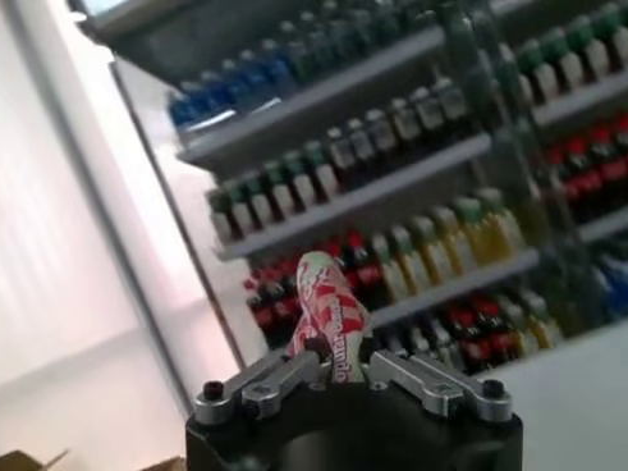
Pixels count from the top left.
Could you check which is nearer to the camera, the point at (586, 126) or the point at (627, 74)? point at (627, 74)
What is the distance between the camera and the point at (252, 183)? Report lengths in m. Round it. Just the number. 1.3
The point at (252, 183) and the point at (487, 250): distance? Report lengths in m. Round it. Just the number. 0.7
Depth to the point at (440, 329), please. Report lengths in m. Round it. Just the number. 1.3
Is the point at (452, 293) out past 2 m from the camera? (Y/N) N.
